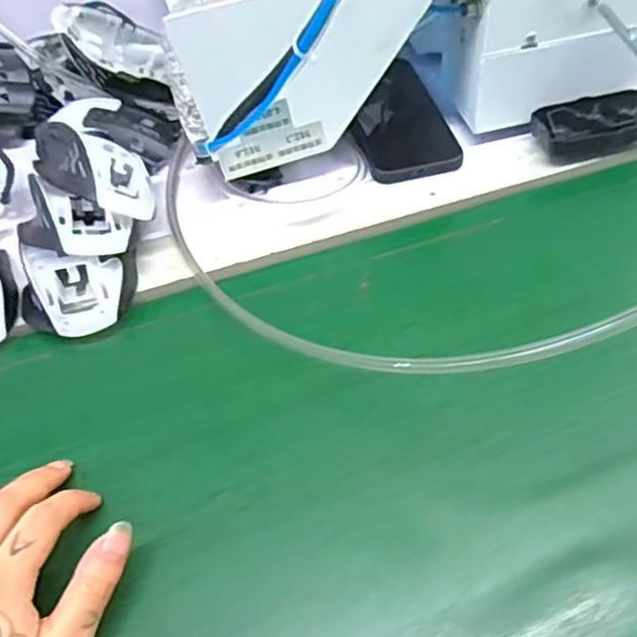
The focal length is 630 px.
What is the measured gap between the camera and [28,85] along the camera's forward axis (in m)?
0.583

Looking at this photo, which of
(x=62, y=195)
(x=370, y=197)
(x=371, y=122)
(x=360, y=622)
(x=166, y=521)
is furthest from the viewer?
(x=371, y=122)

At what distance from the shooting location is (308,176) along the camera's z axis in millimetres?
548

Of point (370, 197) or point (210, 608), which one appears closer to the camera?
point (210, 608)

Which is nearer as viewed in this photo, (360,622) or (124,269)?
(360,622)

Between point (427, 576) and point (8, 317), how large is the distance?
327 mm

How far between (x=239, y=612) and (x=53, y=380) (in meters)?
0.209

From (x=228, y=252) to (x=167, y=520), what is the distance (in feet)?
0.676

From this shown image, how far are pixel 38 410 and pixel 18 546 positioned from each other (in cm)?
14.0

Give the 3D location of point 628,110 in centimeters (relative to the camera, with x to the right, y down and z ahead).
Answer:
(27.1, -17.9, 53.3)

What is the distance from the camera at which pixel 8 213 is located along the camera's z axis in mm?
534

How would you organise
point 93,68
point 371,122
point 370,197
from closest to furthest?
point 370,197, point 93,68, point 371,122

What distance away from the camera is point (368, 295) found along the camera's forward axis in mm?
467

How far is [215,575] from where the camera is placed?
353mm

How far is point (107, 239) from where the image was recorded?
0.457 m

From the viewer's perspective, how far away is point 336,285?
0.469 meters

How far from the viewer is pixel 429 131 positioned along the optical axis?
0.691m

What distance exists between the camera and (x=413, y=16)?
0.456m

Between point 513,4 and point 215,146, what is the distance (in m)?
0.237

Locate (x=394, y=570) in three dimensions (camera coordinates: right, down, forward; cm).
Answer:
(4.3, 14.3, 33.7)

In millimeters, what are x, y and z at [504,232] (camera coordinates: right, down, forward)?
(156, -70, 512)

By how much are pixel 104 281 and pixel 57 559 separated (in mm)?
186

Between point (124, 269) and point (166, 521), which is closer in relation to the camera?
point (166, 521)
